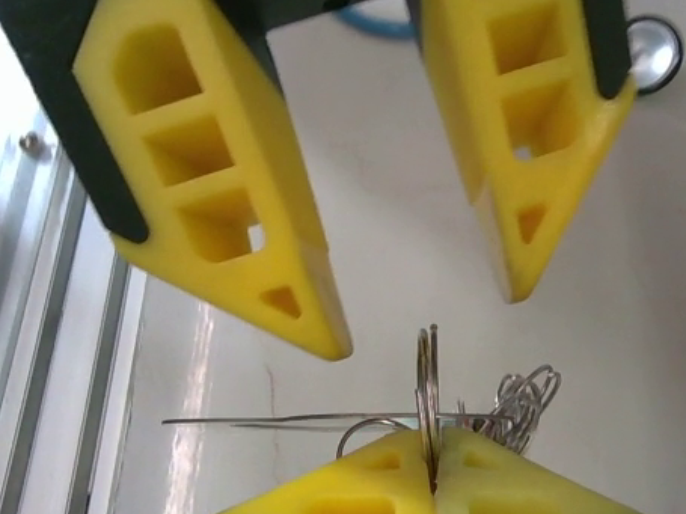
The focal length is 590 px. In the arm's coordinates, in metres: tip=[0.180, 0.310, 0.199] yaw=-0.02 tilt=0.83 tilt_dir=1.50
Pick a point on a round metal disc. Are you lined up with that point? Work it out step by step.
Round metal disc: at (655, 38)
Going straight down, the gripper lands at: (407, 470)
Offset right in the image ~ 0.134 m
Offset up in the image ~ 0.230 m
Image right, in the arm's axes = (cos(yaw), sin(yaw)) = (cos(-0.02), sin(-0.02)) = (1.000, -0.020)
Image up, in the arm's axes = (-sin(yaw), cos(yaw)) = (0.020, 1.000)
Move = offset right * image right + offset up * image up = 0.134 * (1.000, -0.020) + 0.230 * (0.020, 1.000) = (0.139, 0.227) m
Target = tip + move = (0.180, 0.310) + (0.139, 0.227) = (0.319, 0.537) m
Length of the move = sqrt(0.139**2 + 0.227**2) = 0.266 m
Lined up (within 0.02 m)? 0.266 >= 0.02, so no
